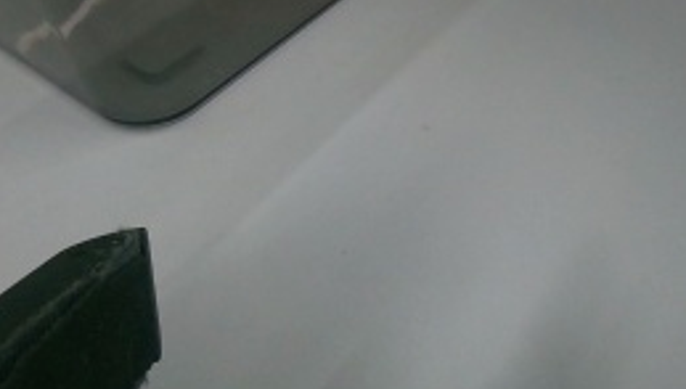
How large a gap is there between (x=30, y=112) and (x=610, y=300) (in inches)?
7.19

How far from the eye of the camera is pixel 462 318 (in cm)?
14.3

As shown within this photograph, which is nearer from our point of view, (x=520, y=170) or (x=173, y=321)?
(x=173, y=321)

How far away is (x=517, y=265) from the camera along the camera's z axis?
15.1 cm

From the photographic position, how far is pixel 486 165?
172mm

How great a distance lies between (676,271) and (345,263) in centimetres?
9.0

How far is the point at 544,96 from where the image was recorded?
18.8cm

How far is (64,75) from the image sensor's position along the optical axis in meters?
0.18

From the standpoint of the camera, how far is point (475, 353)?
0.14m

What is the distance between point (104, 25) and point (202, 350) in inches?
3.55

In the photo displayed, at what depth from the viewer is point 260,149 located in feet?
0.58

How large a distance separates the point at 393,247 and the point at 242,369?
0.164 ft

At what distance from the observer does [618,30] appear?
0.21 meters

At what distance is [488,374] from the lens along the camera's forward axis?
0.13 meters

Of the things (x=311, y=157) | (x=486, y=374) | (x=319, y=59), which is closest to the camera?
(x=486, y=374)

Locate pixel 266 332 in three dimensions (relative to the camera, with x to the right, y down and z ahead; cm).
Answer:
(-1.9, 3.4, 14.3)

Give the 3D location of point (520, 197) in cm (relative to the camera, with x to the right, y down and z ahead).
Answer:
(5.2, 0.1, 16.4)

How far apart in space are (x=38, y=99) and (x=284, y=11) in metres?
0.09

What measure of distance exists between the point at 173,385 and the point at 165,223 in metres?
0.05

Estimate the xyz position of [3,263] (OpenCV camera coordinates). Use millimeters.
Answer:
(-89, 18, 158)

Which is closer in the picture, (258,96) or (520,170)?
(520,170)

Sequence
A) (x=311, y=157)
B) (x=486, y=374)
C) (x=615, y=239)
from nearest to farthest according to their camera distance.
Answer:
(x=486, y=374)
(x=615, y=239)
(x=311, y=157)

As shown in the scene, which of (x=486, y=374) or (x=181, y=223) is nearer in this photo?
(x=486, y=374)
